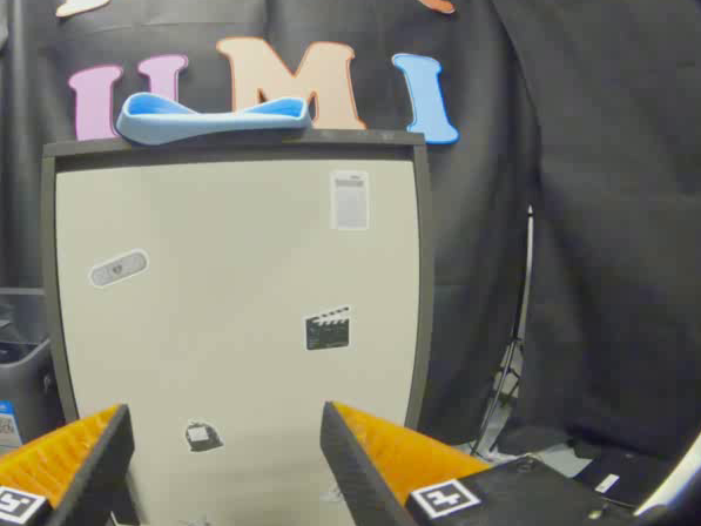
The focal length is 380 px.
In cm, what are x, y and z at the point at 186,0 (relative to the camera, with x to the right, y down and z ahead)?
(-34.2, -75.8, 67.9)

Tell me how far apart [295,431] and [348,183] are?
10.72 inches

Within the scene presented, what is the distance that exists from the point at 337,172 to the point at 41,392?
40.1cm

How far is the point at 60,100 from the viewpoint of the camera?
61.8 cm

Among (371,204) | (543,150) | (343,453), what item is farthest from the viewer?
(543,150)

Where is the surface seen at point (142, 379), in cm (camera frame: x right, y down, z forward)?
(-17.9, 12.4, 29.4)

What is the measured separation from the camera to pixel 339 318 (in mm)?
346

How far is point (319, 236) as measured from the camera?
13.25 inches

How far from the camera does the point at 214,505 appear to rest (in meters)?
0.320

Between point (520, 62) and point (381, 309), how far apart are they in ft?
3.496

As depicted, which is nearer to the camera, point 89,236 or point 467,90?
point 89,236

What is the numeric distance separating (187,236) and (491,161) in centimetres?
87.5

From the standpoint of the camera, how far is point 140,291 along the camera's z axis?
0.291m

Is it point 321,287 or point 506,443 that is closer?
point 321,287

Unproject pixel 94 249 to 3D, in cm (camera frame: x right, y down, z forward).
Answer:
(-21.6, -1.3, 27.5)

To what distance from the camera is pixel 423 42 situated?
35.36 inches

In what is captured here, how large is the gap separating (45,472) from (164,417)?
269mm

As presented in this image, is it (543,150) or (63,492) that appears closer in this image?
(63,492)

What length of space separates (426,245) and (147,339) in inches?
10.92

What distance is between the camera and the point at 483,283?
974 mm

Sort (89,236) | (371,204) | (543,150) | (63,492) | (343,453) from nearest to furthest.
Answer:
(63,492) < (343,453) < (89,236) < (371,204) < (543,150)

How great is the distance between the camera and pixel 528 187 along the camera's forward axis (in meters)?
0.981

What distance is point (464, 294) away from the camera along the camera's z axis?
957 mm
